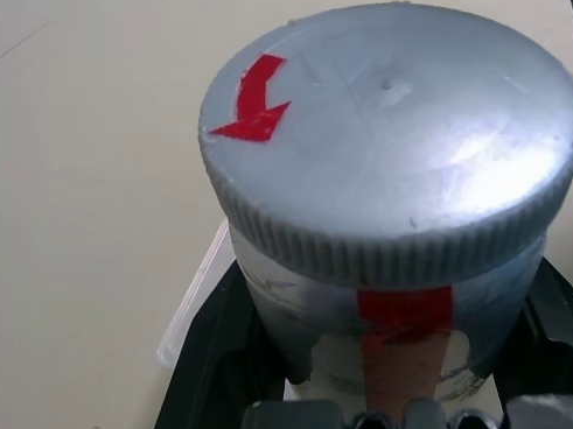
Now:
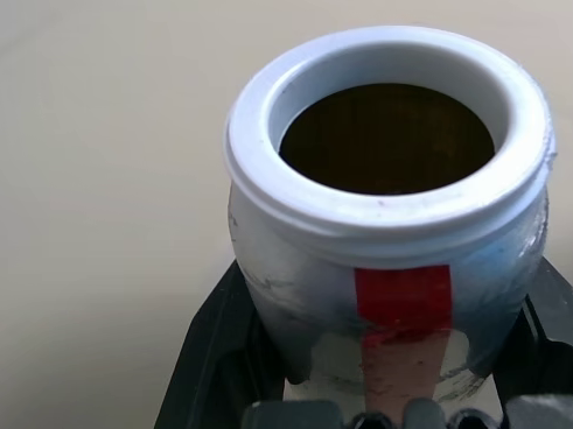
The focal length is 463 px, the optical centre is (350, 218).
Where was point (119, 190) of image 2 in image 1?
[46, 239]
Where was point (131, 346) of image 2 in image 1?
[63, 405]
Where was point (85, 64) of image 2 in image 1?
[4, 105]
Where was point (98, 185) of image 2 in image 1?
[23, 235]
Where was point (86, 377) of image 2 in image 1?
out of view
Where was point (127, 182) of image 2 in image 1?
[54, 229]
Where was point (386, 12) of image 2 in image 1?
hidden
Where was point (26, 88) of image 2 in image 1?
out of view
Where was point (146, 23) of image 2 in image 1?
[69, 58]
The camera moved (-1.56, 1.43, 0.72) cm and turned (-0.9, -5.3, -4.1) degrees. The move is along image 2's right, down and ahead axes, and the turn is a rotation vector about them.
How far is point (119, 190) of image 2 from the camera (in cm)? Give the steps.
In image 1: (46, 239)
Lens distortion: small
Corrected for the turn = (46, 239) rotated by (0.9, 5.3, 4.1) degrees = (104, 212)
Shift in y = 212 - 190 = 22 px
Pixels from centre = 212 - 218 = -6 px
Depth = (focal length * move down - pixels from centre * move ahead) / shift = (463 * 1.43 - (-6) * 0.72) / 22 = (662.09 - (-4.32)) / 22 = 666.41 / 22 = 30.3 cm
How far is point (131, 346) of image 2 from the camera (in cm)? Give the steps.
In image 1: (63, 405)
Lens distortion: small
Corrected for the turn = (63, 405) rotated by (0.9, 5.3, 4.1) degrees = (109, 369)
Shift in y = 369 - 346 = 23 px
Pixels from centre = 369 - 218 = 151 px
Depth = (focal length * move down - pixels from centre * move ahead) / shift = (463 * 1.43 - 151 * 0.72) / 23 = (662.09 - 108.72) / 23 = 553.37 / 23 = 24.1 cm
